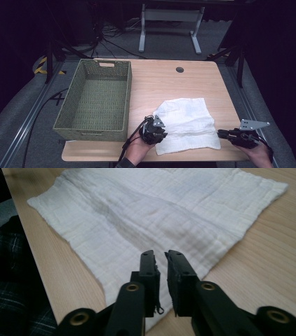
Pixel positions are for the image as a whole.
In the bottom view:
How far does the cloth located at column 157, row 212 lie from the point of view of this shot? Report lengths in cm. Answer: About 20.4 cm
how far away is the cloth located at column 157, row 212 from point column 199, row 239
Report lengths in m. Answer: About 0.068 m
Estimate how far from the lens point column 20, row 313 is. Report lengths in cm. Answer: About 22.8 cm
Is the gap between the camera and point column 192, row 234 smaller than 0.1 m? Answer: Nope
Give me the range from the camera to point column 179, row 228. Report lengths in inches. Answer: About 7.3 in
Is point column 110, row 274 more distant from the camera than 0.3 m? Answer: Nope
